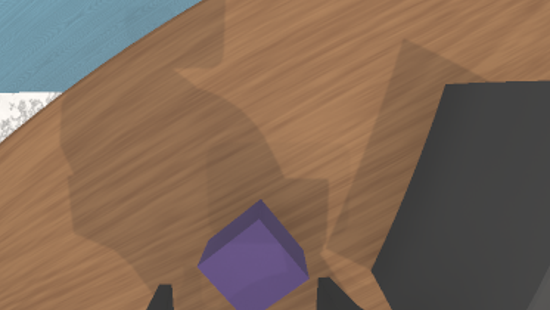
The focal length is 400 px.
Between the block seen at (x=254, y=262) and the box seen at (x=544, y=247), which is further from where the shot was taken?

the block

Checking: how far is the surface at (x=359, y=267) from my camera right now in millimeters?

around 162 millimetres

How far apart, point to point, are the block seen at (x=254, y=262) and the box seen at (x=544, y=247) in millimeters?

around 91 millimetres

Distance of the surface at (x=485, y=71) relative to the surface at (x=179, y=34) in millimeters?

around 124 millimetres

From where this photo was taken, how far away is the surface at (x=304, y=272) in millimeters?

around 134 millimetres

